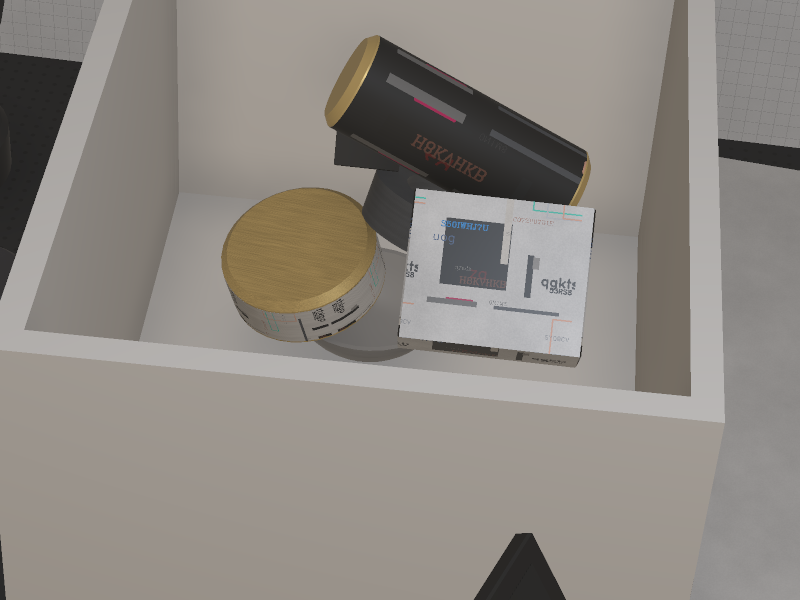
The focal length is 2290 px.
[request] What's the distance from my viewpoint to the can near (303, 264)? Use meters. Tell me briefly.
[reply] Maybe 1.21 m.
[request] What's the z-distance of the box near (496, 278) from the camera? Use meters. Answer in a sentence.
[reply] It's about 1.14 m away.
[request] What's the length of the vector from the can near (303, 264) to the box near (496, 278)? Use meters. Answer in a sentence.
[reply] It comes to 0.12 m.
